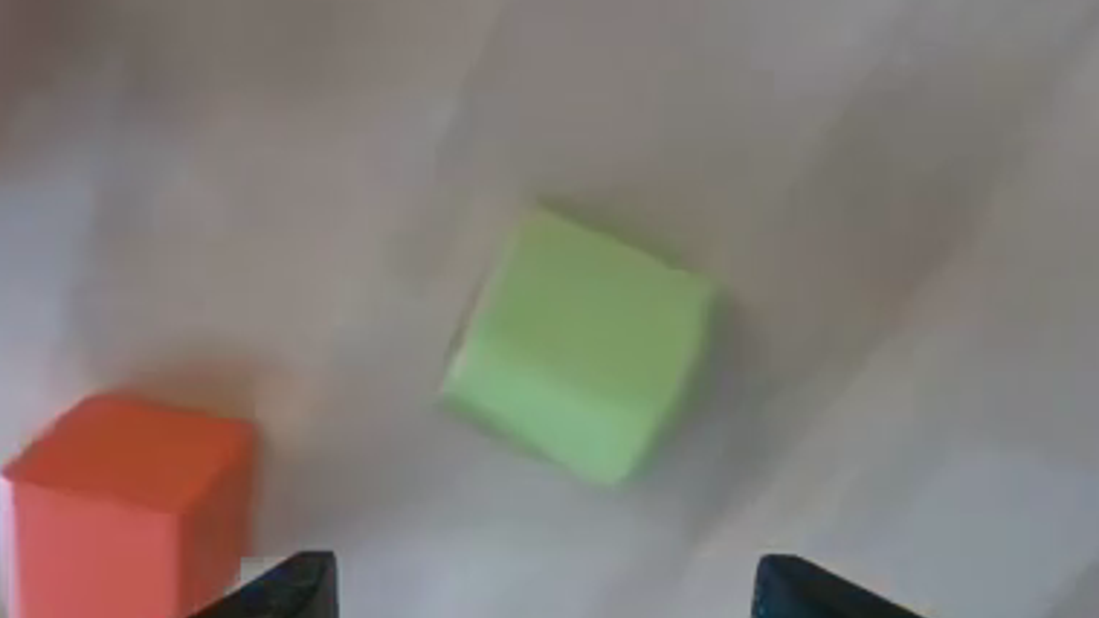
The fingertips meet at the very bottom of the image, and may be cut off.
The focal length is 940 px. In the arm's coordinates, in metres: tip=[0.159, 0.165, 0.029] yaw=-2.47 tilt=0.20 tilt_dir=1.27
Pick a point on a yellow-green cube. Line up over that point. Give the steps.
Yellow-green cube: pixel (581, 343)
Where the gripper would land: (583, 480)
Error right in the picture ≈ -0.002 m
Error up in the picture ≈ 0.020 m
Picture right, in the arm's axes = (cos(yaw), sin(yaw)) = (cos(-2.47), sin(-2.47)) = (-0.783, -0.622)
Picture up, in the arm's axes = (-sin(yaw), cos(yaw)) = (0.622, -0.783)
Move = error right * picture right + error up * picture up = -0.002 * (-0.783, -0.622) + 0.020 * (0.622, -0.783) = (0.014, -0.014) m
Goal = tip + move = (0.159, 0.165) + (0.014, -0.014) = (0.173, 0.151) m
Distance to move = sqrt(0.014^2 + (-0.014)^2) = 0.01980 m
Lined up already (within 0.02 m)? 0.01980 < 0.02, so yes
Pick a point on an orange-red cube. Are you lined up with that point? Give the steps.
Orange-red cube: pixel (126, 515)
Where the gripper would land: (583, 480)
Error right in the picture ≈ -0.064 m
Error up in the picture ≈ -0.003 m
Picture right, in the arm's axes = (cos(yaw), sin(yaw)) = (cos(-2.47), sin(-2.47)) = (-0.783, -0.622)
Picture up, in the arm's axes = (-sin(yaw), cos(yaw)) = (0.622, -0.783)
Move = error right * picture right + error up * picture up = -0.064 * (-0.783, -0.622) + (-0.003) * (0.622, -0.783) = (0.048, 0.042) m
Goal = tip + move = (0.159, 0.165) + (0.048, 0.042) = (0.207, 0.207) m
Distance to move = sqrt(0.048^2 + 0.042^2) = 0.064 m
Lined up (within 0.02 m)? 0.064 >= 0.02, so no
